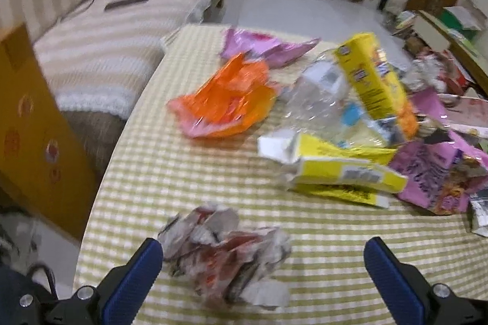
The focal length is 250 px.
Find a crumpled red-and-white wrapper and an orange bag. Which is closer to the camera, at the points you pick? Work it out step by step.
Crumpled red-and-white wrapper: pixel (227, 265), depth ≈ 13.1 cm
Orange bag: pixel (225, 105), depth ≈ 23.0 cm
Comparison: 13.1 < 23.0
Answer: crumpled red-and-white wrapper
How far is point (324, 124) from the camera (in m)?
0.221
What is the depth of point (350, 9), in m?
2.147
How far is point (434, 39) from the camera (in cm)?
129.9
